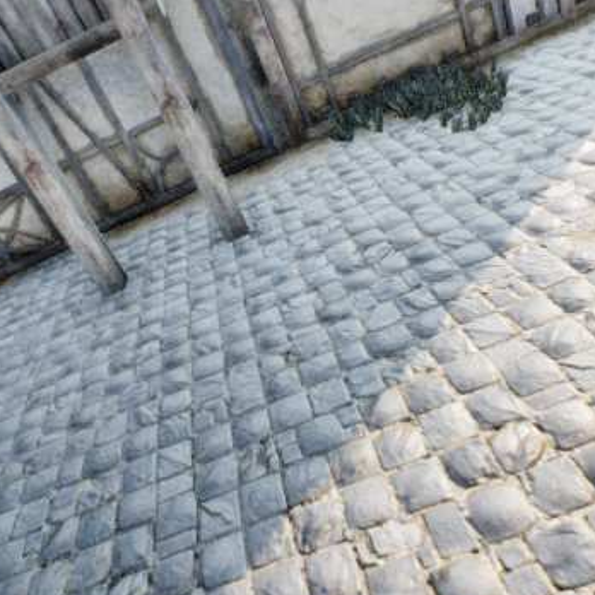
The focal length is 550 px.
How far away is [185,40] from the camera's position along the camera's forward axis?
604 centimetres

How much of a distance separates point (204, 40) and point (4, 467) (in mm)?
4884

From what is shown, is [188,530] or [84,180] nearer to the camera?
[188,530]

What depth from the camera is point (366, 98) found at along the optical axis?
6.86m

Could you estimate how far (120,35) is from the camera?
14.0 ft

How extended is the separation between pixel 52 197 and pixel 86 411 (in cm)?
206

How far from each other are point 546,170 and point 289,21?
11.5ft

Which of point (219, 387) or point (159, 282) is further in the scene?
point (159, 282)

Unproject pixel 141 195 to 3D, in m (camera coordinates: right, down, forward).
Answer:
(-2.06, -1.34, 6.89)

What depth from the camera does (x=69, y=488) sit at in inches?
136

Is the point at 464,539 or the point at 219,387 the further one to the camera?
the point at 219,387

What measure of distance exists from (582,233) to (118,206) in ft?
17.5

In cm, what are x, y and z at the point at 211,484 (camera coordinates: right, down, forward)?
(-50, 103, 309)

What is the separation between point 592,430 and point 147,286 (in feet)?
13.0

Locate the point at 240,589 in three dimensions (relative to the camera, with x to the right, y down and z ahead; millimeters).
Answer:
(-275, 1308, 2565)

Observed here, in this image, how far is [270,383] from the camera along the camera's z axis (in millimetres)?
3569

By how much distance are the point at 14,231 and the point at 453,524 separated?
6386 mm

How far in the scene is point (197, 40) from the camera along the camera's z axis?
607 cm

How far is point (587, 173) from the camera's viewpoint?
4.16m

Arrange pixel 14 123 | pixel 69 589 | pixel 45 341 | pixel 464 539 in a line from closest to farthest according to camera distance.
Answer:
pixel 464 539 → pixel 69 589 → pixel 14 123 → pixel 45 341

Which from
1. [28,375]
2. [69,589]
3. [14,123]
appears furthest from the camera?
[28,375]

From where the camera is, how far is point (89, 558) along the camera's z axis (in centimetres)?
298

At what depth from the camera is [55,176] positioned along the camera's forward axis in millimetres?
4751
